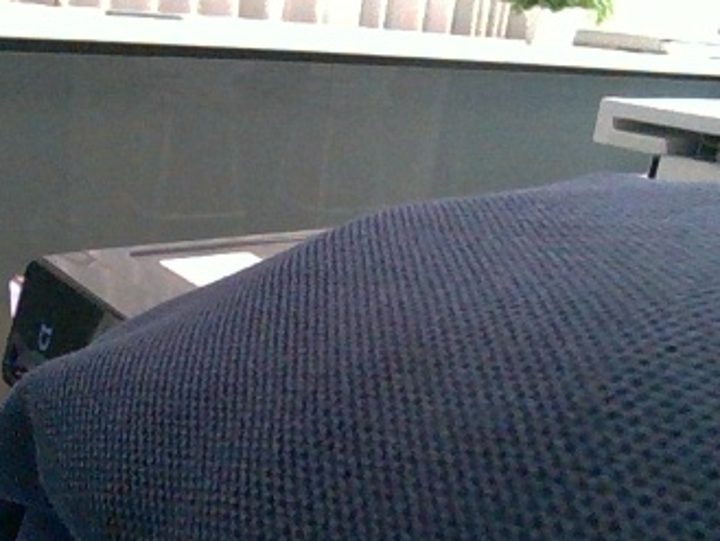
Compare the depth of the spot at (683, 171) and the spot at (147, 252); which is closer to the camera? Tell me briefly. Should be the spot at (147, 252).
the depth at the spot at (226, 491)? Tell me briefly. 66 millimeters or so.
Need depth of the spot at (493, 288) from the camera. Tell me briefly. 77 millimeters, roughly.
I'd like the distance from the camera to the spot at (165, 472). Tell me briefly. 69 millimeters from the camera.
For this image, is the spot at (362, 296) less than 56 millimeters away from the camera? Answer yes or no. no
